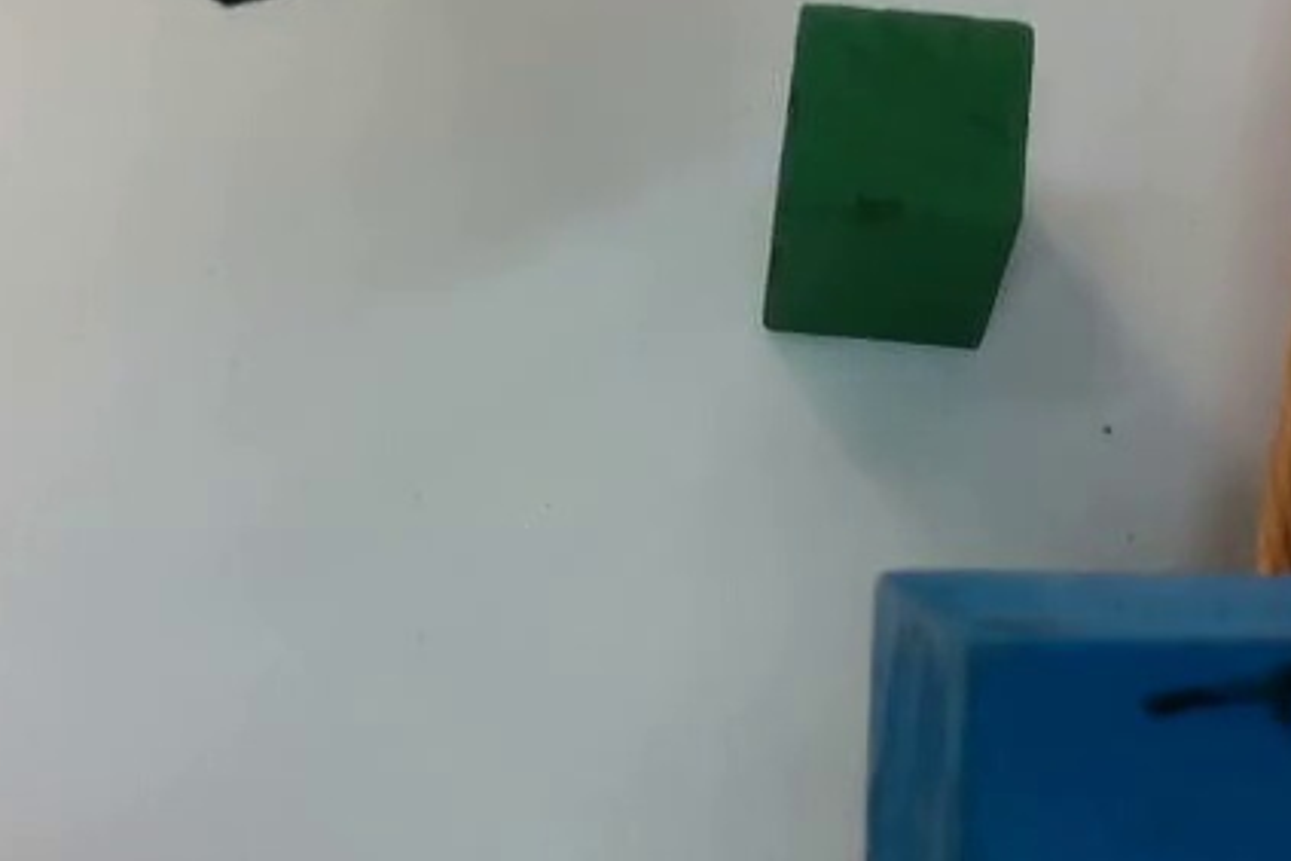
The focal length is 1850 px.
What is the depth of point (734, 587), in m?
0.392
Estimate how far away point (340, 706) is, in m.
0.383
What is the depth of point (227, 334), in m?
0.414
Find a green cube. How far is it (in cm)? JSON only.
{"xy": [898, 206], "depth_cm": 36.6}
